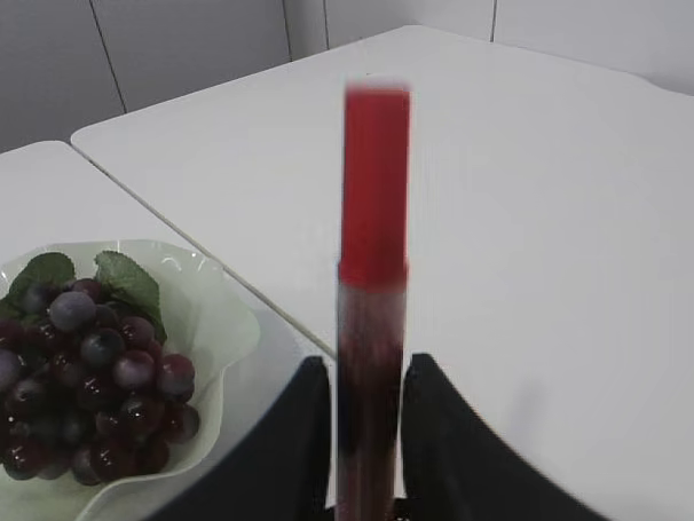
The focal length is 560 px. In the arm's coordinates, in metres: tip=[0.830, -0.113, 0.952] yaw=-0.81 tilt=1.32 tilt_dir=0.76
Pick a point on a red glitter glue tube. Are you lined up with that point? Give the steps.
Red glitter glue tube: at (372, 268)
Going straight down, the gripper lands at: (363, 371)
Error right in the image ≈ 0.001 m
Error up in the image ≈ -0.005 m (measured parallel to the ground, though from here the point appears above the landing spot)
Image right, in the arm's axes = (cos(yaw), sin(yaw)) = (cos(-0.81), sin(-0.81)) = (0.689, -0.724)
Image up, in the arm's axes = (-sin(yaw), cos(yaw)) = (0.724, 0.689)
Move = error right × image right + error up × image up = 0.001 × (0.689, -0.724) + (-0.005) × (0.724, 0.689) = (-0.003, -0.004) m
Goal = tip + move = (0.830, -0.113) + (-0.003, -0.004) = (0.827, -0.117) m
Length of the move = √((-0.003)² + (-0.004)²) = 0.005 m
Lined up (within 0.02 m)? 0.005 < 0.02, so yes
